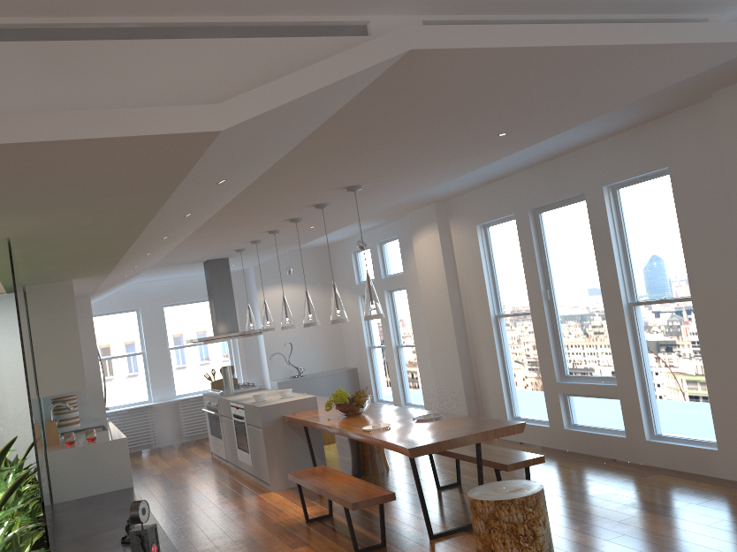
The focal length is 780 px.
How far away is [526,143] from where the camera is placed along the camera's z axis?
16.8ft

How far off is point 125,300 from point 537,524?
28.6 ft

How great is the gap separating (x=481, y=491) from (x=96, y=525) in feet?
9.15

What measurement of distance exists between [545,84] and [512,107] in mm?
374

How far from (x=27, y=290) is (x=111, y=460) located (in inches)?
65.5

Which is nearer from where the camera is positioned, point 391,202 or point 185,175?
point 185,175

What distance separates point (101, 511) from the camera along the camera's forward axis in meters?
6.03

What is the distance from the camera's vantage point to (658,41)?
3.29 metres

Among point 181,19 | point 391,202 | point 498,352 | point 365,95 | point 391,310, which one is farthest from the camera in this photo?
point 391,310

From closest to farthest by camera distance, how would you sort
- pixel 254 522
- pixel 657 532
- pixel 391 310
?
pixel 657 532
pixel 254 522
pixel 391 310

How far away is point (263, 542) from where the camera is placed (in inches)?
231

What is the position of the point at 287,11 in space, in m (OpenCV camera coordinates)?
(-0.29, -0.94, 2.76)

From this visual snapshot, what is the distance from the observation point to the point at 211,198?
4.64m

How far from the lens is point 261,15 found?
2758 millimetres

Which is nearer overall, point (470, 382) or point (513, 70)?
point (513, 70)

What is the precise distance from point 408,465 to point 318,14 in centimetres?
587

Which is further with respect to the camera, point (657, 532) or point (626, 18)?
point (657, 532)

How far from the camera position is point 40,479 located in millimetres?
3955

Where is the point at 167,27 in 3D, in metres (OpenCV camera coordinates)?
(-0.69, -0.86, 2.67)

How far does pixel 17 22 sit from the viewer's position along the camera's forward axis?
244 centimetres

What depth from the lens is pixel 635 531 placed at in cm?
497

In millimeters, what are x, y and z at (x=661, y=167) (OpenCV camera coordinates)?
(2213, -823, 6018)

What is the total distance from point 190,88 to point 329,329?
10031 mm
